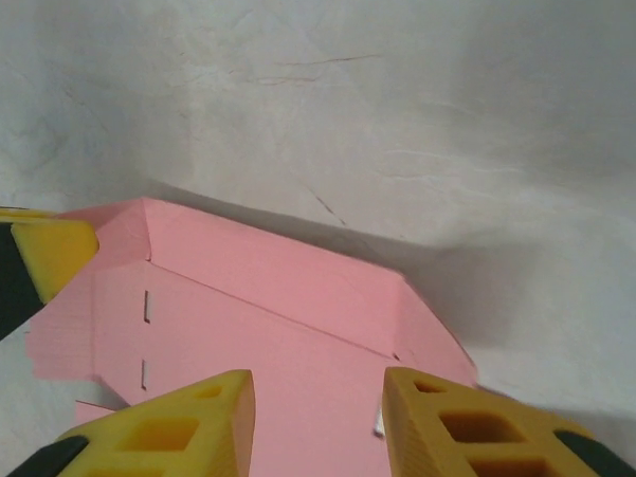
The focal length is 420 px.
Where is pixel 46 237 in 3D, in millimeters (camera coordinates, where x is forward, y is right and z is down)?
(167, -112, 0)

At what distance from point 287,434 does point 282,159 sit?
0.131m

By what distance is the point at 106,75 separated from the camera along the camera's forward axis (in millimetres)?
231

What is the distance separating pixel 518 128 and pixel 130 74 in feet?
0.639

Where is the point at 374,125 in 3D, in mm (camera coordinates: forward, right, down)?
(159, 21, -43)

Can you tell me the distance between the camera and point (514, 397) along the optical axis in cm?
14.8

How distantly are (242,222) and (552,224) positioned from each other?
0.420 ft

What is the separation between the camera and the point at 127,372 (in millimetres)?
259

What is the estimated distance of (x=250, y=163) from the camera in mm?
190

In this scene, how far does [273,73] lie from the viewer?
0.178 m

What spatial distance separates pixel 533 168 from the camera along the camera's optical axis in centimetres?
13.5

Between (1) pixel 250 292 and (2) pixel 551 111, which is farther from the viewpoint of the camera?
(1) pixel 250 292

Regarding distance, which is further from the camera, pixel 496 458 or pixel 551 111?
pixel 551 111

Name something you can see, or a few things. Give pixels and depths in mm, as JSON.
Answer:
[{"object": "pink sheet", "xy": [273, 318], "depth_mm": 195}]

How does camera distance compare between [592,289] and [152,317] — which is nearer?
[592,289]

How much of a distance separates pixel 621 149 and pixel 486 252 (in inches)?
1.95

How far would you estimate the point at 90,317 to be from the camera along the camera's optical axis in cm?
26.6

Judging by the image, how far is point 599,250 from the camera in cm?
13.0
